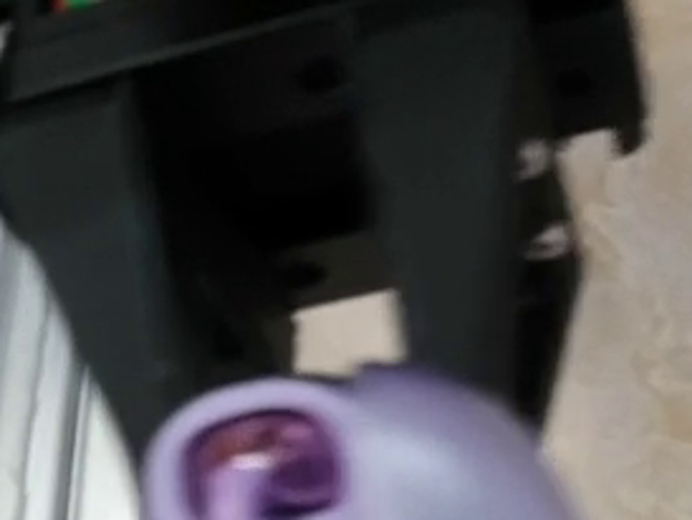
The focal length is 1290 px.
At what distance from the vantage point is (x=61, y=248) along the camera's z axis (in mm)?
155

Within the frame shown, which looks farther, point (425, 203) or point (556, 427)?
point (556, 427)

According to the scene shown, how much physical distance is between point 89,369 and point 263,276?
49mm

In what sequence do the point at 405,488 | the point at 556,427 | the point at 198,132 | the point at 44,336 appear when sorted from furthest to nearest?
1. the point at 44,336
2. the point at 556,427
3. the point at 198,132
4. the point at 405,488

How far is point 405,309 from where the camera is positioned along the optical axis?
143 mm

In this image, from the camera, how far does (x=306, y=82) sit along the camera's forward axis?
0.165 m

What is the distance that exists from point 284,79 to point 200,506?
0.192 feet

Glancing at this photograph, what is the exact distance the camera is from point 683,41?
439mm

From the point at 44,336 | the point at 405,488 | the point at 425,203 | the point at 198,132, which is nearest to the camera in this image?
the point at 405,488

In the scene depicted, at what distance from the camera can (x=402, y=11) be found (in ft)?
0.496

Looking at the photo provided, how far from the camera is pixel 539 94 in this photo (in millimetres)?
161

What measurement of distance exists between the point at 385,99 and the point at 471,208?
1.6 centimetres

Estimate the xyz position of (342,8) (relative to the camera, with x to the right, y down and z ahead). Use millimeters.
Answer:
(0, -30, 154)

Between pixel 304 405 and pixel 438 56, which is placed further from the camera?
pixel 438 56

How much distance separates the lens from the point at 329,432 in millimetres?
128

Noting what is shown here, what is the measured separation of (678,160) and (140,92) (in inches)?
11.48

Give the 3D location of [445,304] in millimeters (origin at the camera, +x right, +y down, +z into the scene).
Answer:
(11, 5, 142)

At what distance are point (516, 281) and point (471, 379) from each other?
0.57 inches

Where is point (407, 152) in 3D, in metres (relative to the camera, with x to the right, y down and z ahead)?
(0.007, -0.012, 0.146)

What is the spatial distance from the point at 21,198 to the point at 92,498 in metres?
0.251

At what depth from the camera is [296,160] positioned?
0.606 ft

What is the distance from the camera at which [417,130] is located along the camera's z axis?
147 millimetres

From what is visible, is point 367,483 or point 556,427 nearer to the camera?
point 367,483
